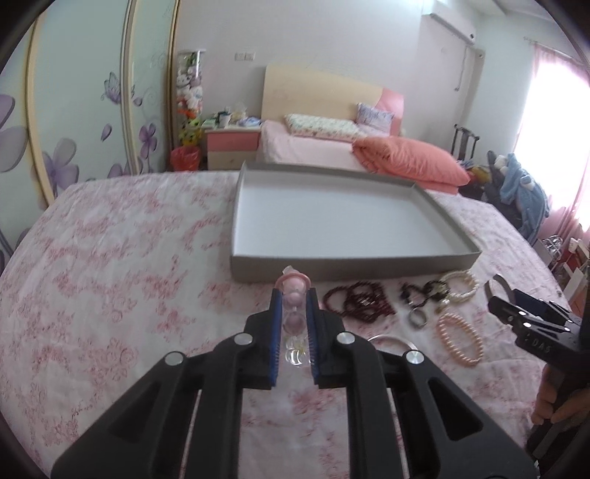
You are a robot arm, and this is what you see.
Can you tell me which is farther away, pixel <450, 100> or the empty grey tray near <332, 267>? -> The farther one is pixel <450, 100>.
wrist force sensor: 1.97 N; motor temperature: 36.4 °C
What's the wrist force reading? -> The wrist force sensor reads 1.97 N.
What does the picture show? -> A bedroom with a floral-covered table in front, holding an empty white and grey tray and several bracelets, while a black gripper reaches in and a hand holds another gripper at the right.
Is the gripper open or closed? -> The gripper in the foreground looks nearly closed, with only a small gap between its fingers.
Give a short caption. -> Bracelets beside an empty tray
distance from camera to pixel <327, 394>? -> That's 133 millimeters.
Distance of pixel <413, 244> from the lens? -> Pixel <413, 244> sits about 283 millimeters away.
